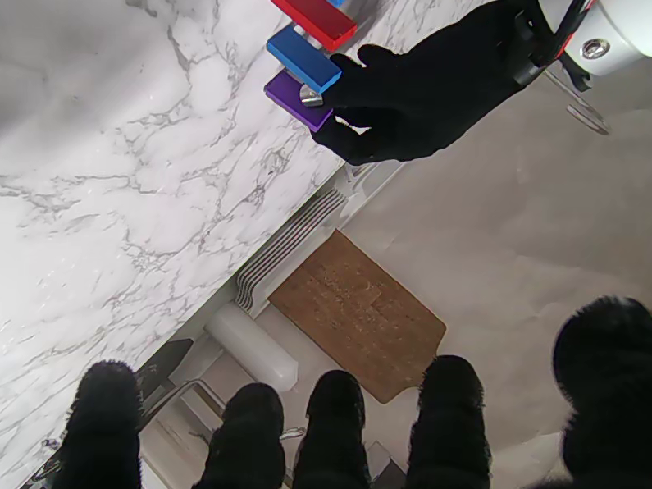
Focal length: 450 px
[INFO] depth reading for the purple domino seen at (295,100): 29.5 cm
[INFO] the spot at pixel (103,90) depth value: 18.4 cm
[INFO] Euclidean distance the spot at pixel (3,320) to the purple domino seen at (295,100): 21.6 cm
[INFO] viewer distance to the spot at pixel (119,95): 19.3 cm
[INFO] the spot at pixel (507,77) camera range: 26.2 cm
